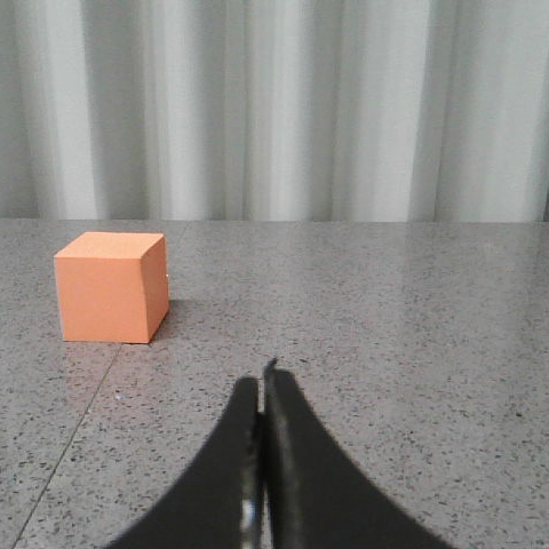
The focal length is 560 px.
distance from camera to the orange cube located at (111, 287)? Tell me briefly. Depth: 14.9 inches.
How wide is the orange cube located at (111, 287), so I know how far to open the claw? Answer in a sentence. It's about 3.2 inches across.
